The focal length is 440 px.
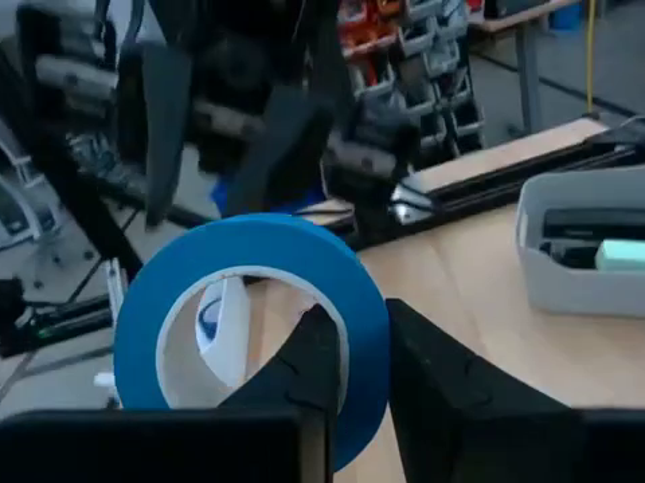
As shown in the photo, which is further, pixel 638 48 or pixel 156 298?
pixel 638 48

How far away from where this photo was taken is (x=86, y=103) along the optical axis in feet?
0.66

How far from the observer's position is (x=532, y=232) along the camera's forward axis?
1.510ft

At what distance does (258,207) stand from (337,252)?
0.08 m

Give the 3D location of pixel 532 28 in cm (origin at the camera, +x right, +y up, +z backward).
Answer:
(108.3, 109.7, -224.9)

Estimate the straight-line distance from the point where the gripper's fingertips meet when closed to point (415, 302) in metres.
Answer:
0.41

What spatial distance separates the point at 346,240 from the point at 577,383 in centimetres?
34.2

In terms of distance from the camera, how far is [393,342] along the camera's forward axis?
3.54 inches

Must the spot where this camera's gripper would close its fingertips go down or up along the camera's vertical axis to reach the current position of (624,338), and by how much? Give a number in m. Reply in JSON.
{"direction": "down", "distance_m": 0.065}

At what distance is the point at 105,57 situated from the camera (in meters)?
0.19

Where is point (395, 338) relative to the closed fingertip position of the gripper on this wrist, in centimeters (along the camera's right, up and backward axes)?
(0.6, 0.0, 2.2)

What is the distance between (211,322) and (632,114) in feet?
9.46

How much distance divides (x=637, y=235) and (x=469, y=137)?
201.6 cm

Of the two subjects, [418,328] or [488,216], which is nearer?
[418,328]

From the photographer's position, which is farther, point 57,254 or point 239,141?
point 57,254

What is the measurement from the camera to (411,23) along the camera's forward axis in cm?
201.7

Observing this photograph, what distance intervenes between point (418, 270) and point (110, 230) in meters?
0.41

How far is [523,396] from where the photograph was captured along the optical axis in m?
0.06

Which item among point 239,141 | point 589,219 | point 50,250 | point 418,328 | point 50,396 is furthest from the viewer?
point 50,250

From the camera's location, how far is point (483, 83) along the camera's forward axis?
3391 millimetres

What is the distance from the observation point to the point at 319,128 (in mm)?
189

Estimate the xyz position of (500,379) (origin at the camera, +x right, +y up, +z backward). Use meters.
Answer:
(0.027, -0.021, -0.066)

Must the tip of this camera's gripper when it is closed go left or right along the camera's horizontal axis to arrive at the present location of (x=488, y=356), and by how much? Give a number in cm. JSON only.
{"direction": "right", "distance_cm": 14.7}

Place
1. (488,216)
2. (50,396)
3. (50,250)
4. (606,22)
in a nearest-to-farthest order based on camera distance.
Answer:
(488,216) < (50,396) < (50,250) < (606,22)

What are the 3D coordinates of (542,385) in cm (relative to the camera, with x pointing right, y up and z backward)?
(18.4, -12.1, -36.5)

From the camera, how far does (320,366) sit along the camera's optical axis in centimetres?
7.0

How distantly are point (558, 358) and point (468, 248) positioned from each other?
0.20 metres
